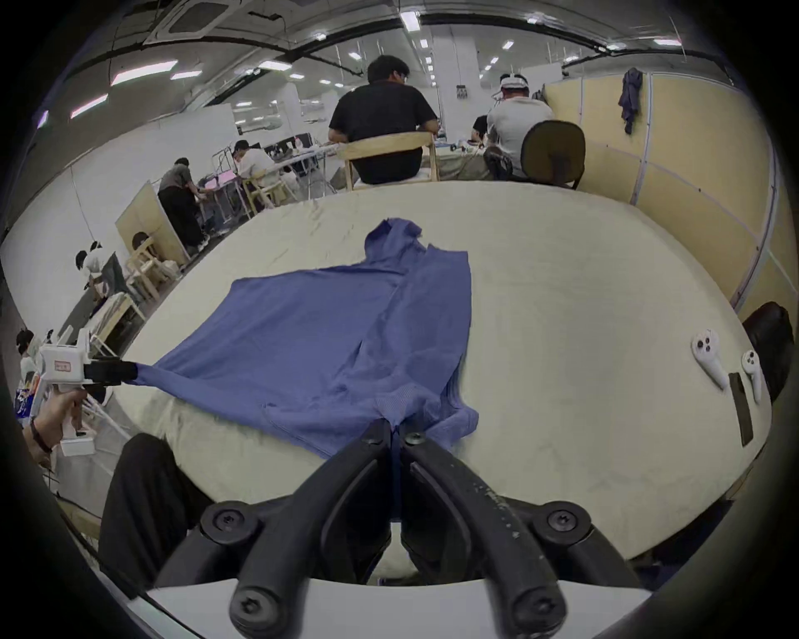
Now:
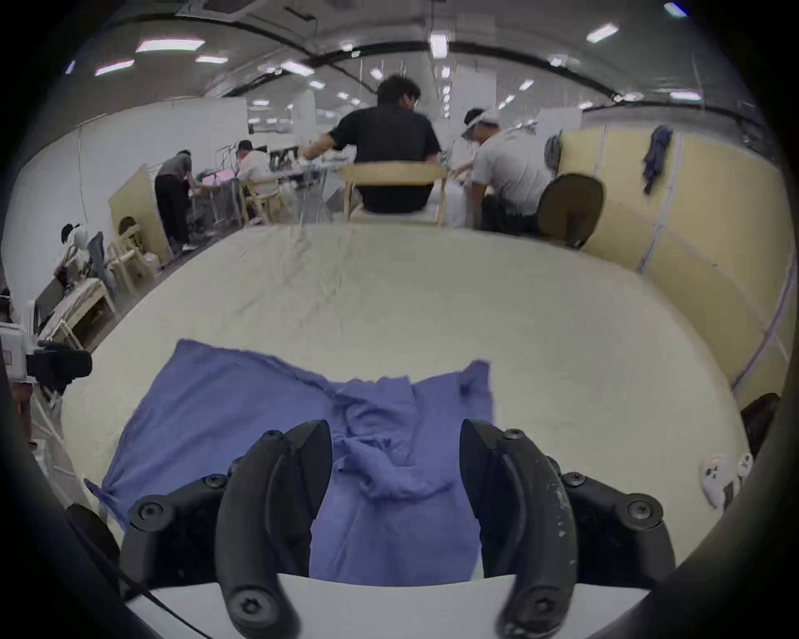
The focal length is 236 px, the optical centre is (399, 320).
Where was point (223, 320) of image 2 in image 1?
[263, 268]
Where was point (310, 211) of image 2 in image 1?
[316, 192]
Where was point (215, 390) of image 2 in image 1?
[265, 306]
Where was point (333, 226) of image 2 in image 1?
[340, 194]
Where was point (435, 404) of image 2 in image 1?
[426, 278]
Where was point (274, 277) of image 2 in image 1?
[299, 235]
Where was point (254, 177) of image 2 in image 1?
[256, 172]
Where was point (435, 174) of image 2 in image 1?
[422, 140]
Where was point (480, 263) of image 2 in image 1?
[464, 201]
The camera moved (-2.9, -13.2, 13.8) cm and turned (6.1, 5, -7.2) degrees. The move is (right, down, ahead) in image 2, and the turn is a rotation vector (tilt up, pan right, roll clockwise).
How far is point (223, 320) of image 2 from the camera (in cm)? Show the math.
In image 1: (263, 268)
Lens distortion: too large to triangulate
Estimated depth ≈ 41.8 cm
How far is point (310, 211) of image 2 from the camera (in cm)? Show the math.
In image 1: (316, 192)
Lens distortion: too large to triangulate
Estimated depth ≈ 169.2 cm
